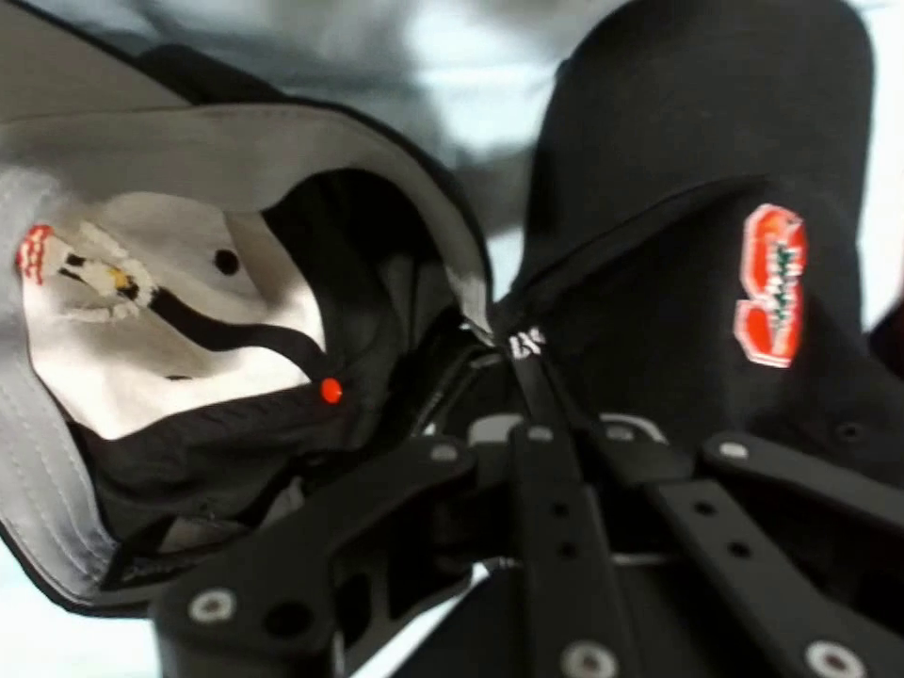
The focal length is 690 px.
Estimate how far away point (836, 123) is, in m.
0.264
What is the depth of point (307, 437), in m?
0.283
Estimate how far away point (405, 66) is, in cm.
23.9
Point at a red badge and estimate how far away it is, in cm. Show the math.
Position in the image: (776, 243)
Edges: (764, 365), (781, 208)
Apparent size = √((781 − 764)² + (365 − 208)²) = 158 px
True size ≈ 5.6 cm
Depth = focal length × true size / apparent size = 690 × 5.6 / 158 = 24.5 cm
